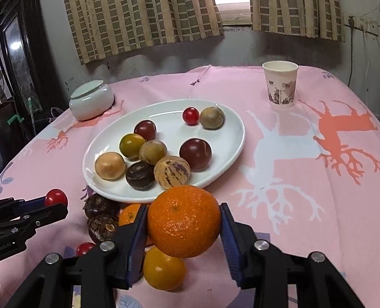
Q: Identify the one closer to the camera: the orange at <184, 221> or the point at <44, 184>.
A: the orange at <184, 221>
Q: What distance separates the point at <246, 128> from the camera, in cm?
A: 31.8 cm
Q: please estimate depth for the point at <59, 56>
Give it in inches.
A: 44.4 in
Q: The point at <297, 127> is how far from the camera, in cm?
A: 29.0 cm
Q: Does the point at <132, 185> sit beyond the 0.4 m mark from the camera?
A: nope
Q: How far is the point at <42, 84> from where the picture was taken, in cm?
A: 108.6 cm
